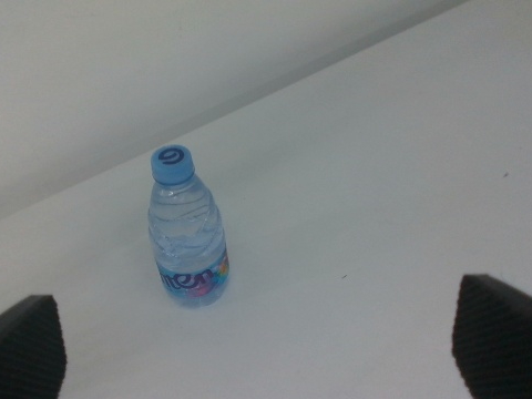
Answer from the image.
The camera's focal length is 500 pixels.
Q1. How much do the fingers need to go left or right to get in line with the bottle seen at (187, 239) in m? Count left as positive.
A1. 0.044

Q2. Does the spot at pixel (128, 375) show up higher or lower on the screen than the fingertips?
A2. lower

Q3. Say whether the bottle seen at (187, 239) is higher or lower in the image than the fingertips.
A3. higher

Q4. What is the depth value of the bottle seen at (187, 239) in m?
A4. 0.407

